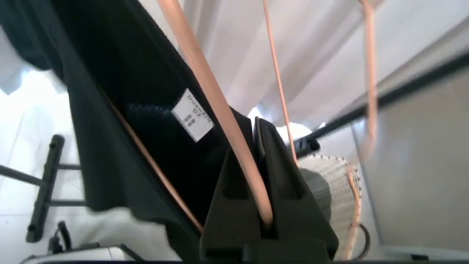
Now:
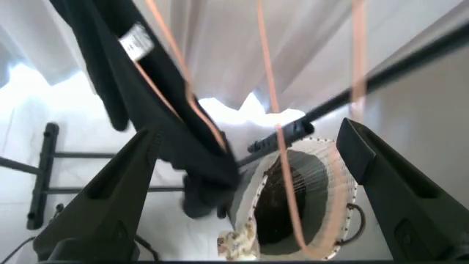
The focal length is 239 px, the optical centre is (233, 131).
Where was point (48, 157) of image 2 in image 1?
[52, 168]
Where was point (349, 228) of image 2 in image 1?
[355, 247]
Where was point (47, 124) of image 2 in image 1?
[54, 136]
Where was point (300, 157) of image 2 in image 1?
[304, 174]
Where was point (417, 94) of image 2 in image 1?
[418, 113]
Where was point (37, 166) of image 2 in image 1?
[40, 177]
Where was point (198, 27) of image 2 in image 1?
[205, 45]
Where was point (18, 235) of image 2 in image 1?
[17, 247]
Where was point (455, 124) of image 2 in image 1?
[457, 142]
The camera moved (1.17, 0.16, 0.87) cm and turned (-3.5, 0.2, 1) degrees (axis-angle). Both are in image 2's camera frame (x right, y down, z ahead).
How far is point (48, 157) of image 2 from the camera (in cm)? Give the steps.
Same point in image 1: (52, 168)
Lens distortion: small
Corrected for the turn = (52, 168) rotated by (3.5, -0.2, -1) degrees = (53, 156)
Disparity in x = 53 - 48 = 5 px, too small to triangulate
Depth ≈ 92.5 cm
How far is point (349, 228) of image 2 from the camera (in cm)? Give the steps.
Same point in image 1: (355, 247)
Lens distortion: small
Corrected for the turn = (355, 247) rotated by (3.5, -0.2, -1) degrees = (353, 227)
Disparity in x = 353 - 349 = 4 px, too small to triangulate
Depth ≈ 73.7 cm
